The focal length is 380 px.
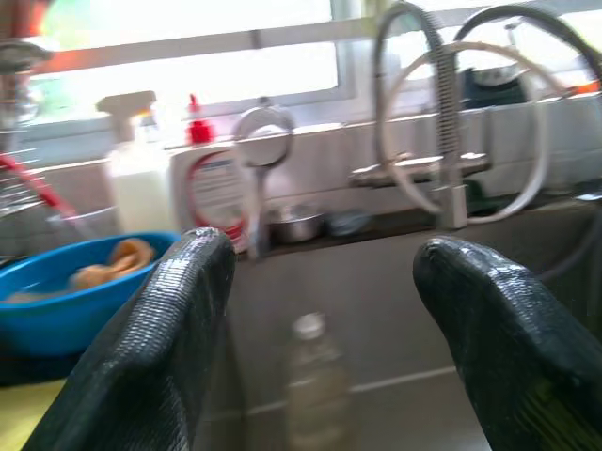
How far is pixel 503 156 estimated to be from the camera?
1.734 ft

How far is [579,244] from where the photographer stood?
1.666 ft

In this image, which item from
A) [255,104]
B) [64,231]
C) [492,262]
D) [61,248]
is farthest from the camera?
[255,104]

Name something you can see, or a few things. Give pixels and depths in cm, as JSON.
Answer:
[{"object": "small bottle", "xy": [315, 377], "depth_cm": 43.0}]

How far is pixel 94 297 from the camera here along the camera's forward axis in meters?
0.26

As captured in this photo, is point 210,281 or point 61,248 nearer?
point 210,281

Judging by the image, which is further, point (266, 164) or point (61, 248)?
point (266, 164)

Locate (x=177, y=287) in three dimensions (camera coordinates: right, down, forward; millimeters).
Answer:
(-22, 11, 66)

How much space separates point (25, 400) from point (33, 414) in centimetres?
2.1

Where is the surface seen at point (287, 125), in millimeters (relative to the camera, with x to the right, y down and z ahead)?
(-21, -120, 462)

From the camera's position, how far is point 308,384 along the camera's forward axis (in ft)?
1.40

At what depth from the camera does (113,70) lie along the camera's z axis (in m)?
0.46

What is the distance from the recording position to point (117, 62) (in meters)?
0.46

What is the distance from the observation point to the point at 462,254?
83 millimetres

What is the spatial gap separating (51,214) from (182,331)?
17.92 inches

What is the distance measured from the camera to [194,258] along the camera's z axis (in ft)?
0.25

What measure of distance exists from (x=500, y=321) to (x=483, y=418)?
0.02 metres

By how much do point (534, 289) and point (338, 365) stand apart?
1.339 feet
